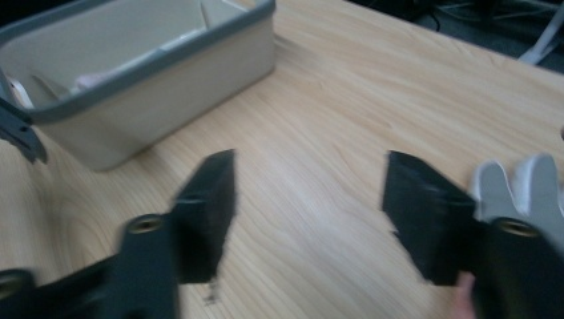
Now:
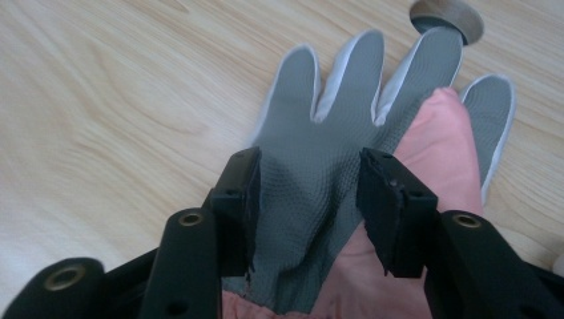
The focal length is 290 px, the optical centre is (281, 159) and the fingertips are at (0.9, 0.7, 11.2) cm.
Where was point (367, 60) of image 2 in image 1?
[546, 174]
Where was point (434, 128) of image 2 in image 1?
out of view
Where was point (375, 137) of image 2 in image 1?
out of view
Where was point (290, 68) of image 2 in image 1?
[488, 173]
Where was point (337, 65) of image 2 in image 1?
[520, 175]
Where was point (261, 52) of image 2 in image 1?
[449, 158]
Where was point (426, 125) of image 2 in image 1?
out of view
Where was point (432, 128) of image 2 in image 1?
out of view
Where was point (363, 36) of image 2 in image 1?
[539, 158]
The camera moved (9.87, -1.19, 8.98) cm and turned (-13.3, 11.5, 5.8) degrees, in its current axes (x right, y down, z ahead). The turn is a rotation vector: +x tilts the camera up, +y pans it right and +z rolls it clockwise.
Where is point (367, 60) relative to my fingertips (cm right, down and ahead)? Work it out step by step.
Match in image 1: (546, 174)
Lens distortion: small
Without the rotation = (546, 174) rotated by (13.3, -11.5, -5.8) degrees = (456, 87)
Disparity in x = 456 − 367 = 89 px
Pixels from centre = 456 − 281 = 175 px
Depth = (focal length × move right − pixels from centre × move ahead) / disparity = (290 × 9.87 − 175 × 8.98) / 89 = (2862.3 − 1571.5) / 89 = 1290.8 / 89 = 14.5 cm
Right of the camera = (x − centre x) × depth / focal length = (367 − 281) × 14.5 / 290 = 4.3 cm
Down from the camera = (y − centre y) × depth / focal length = (60 − 159) × 14.5 / 290 = -5.0 cm
Offset = (right, down, depth) − fingertips = (4.3, -5.0, 14.5) − (0.9, 0.7, 11.2) = (3.4, -5.7, 3.3) cm
Between the fingers? no
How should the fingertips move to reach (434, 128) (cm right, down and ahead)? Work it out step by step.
Match in image 1: out of view, so can't triangulate
Depth by eye ≈ 11.7 cm
Right of the camera = (x − centre x) × depth / focal length = (434 − 281) × 11.7 / 290 = 6.2 cm
Down from the camera = (y − centre y) × depth / focal length = (128 − 159) × 11.7 / 290 = -1.3 cm
Offset = (right, down, depth) − fingertips = (6.2, -1.3, 11.7) − (0.9, 0.7, 11.2) = (5.3, -2.0, 0.5) cm
Between the fingers? no
